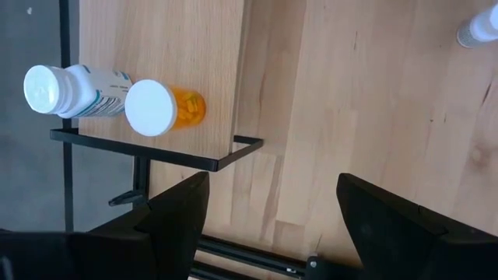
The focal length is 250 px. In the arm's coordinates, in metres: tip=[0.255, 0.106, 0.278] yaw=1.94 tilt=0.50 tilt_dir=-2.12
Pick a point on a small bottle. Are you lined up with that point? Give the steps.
Small bottle: at (478, 29)
Going straight down, the gripper lands at: (318, 162)
Gap right in the image ≈ 0.179 m
Gap up in the image ≈ 0.149 m
Image right, in the arm's axes = (cos(yaw), sin(yaw)) = (cos(1.94), sin(1.94)) = (-0.361, 0.933)
Image up, in the arm's axes = (-sin(yaw), cos(yaw)) = (-0.933, -0.361)
Move = gap right × image right + gap up × image up = 0.179 × (-0.361, 0.933) + 0.149 × (-0.933, -0.361) = (-0.204, 0.113) m
Target = tip + move = (0.255, 0.106) + (-0.204, 0.113) = (0.051, 0.219) m
Length of the move = √((-0.204)² + 0.113²) = 0.233 m
Lined up (within 0.02 m)? 0.233 ≥ 0.02, so no
